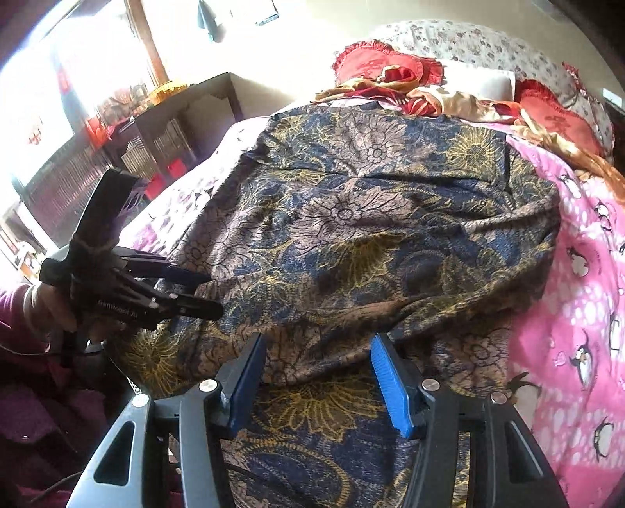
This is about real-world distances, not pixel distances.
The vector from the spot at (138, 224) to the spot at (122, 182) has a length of 30.1cm.
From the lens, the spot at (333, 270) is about 20.8cm away.
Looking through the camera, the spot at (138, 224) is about 35.2cm away.
